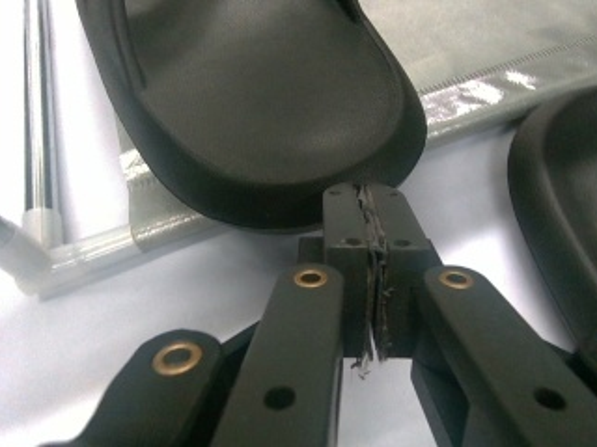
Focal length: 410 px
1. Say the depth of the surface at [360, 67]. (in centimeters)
13.1 cm
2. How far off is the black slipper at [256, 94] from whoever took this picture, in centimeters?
12.9 cm
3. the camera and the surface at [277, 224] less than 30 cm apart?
yes
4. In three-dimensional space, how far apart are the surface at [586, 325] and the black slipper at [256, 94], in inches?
4.6 in
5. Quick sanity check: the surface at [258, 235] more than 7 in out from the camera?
no
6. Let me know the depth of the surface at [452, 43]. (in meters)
0.181 m
